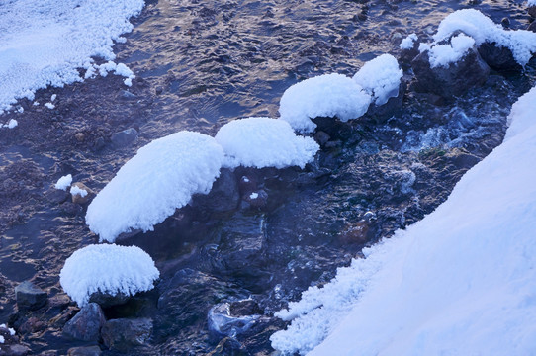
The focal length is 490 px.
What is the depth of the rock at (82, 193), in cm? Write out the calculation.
Opposite edges: (70, 193), (95, 193)
True span ≈ 30.2 cm
Span in the image = 95 − 70 = 25 px
Distance = focal length × true span / span in the image = 490 × 30.2 / 25 = 591.9 cm
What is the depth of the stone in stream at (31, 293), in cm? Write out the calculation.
Opposite edges: (14, 295), (47, 295)
True span ≈ 32.5 cm
Span in the image = 47 − 14 = 33 px
Distance = focal length × true span / span in the image = 490 × 32.5 / 33 = 482.6 cm
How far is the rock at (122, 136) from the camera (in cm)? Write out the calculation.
Opposite edges: (110, 143), (138, 133)
True span ≈ 40.2 cm
Span in the image = √((138 − 110)² + (143 − 133)²) = 30 px
Distance = focal length × true span / span in the image = 490 × 40.2 / 30 = 656.6 cm
